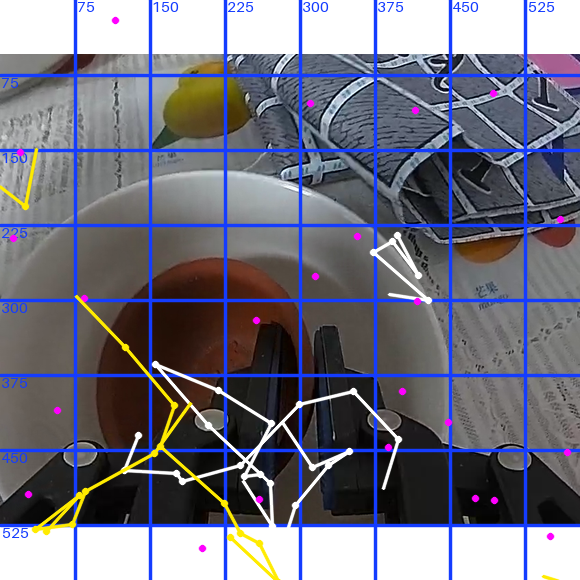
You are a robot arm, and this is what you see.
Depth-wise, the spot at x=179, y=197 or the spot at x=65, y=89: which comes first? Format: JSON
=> {"answer": "spot at x=179, y=197"}
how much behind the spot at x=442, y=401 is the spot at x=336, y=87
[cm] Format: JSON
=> {"answer_cm": 5.2}
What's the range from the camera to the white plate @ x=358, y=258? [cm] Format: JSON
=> {"answer_cm": 11.7}
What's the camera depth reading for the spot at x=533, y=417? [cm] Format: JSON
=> {"answer_cm": 14.5}
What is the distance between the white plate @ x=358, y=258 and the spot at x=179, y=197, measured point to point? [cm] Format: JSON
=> {"answer_cm": 5.7}
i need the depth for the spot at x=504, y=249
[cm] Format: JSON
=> {"answer_cm": 18.0}
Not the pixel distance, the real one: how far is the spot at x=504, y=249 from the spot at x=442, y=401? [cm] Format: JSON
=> {"answer_cm": 11.7}
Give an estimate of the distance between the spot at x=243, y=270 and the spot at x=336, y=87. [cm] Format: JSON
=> {"answer_cm": 8.1}
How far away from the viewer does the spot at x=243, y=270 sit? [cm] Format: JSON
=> {"answer_cm": 11.8}
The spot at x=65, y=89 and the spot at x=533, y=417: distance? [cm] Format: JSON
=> {"answer_cm": 32.5}
